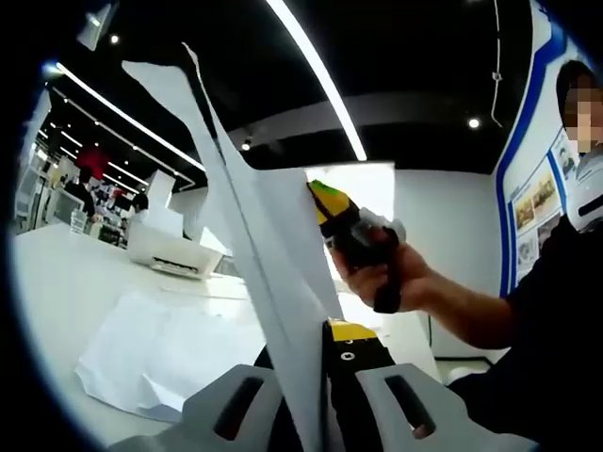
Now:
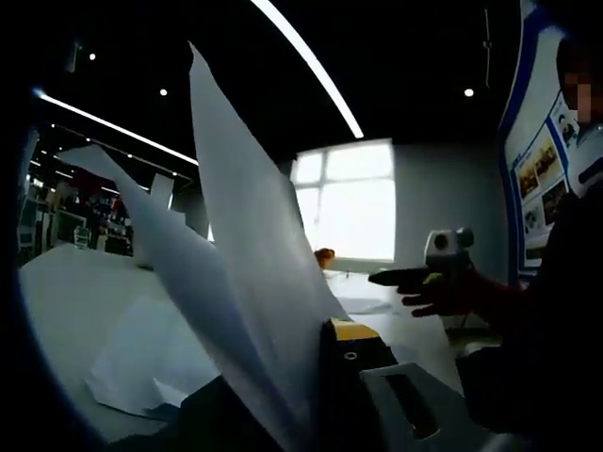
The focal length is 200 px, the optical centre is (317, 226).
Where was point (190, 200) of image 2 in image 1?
[188, 202]
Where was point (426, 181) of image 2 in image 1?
[425, 207]
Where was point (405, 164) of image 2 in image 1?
[405, 188]
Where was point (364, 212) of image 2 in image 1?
hidden
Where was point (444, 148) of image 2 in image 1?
[445, 175]
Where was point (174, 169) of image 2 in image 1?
[177, 169]
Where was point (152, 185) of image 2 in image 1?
[152, 180]
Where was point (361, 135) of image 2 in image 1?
[364, 158]
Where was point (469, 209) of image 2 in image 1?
[465, 237]
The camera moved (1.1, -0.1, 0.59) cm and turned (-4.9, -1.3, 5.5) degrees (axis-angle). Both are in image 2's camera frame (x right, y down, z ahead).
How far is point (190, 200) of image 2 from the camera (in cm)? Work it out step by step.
In image 1: (188, 202)
Lens distortion: too large to triangulate
Depth by eye ≈ 486.2 cm
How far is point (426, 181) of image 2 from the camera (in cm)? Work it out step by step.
In image 1: (425, 207)
Lens distortion: too large to triangulate
Depth by eye ≈ 232.6 cm
